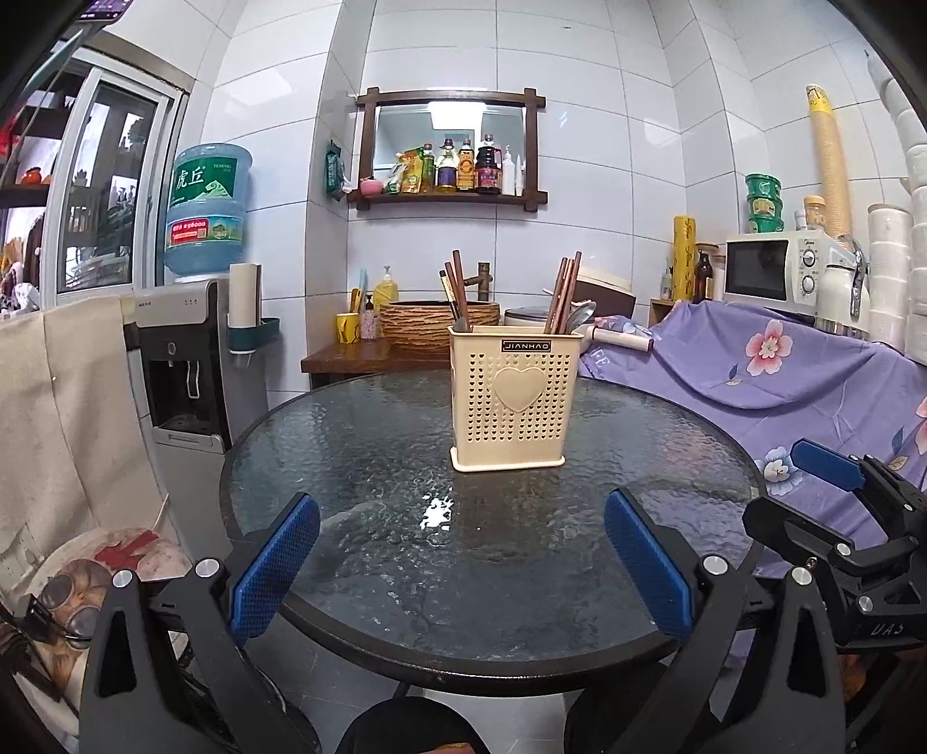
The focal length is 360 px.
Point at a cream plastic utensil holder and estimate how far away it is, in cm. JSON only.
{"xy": [513, 378], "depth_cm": 36.7}
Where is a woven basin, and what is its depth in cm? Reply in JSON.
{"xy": [413, 325], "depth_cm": 98.8}
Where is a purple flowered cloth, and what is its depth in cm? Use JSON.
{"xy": [735, 380], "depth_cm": 74.7}
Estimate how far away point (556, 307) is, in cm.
42.4
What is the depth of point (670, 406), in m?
0.623
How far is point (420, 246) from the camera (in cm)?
131.6
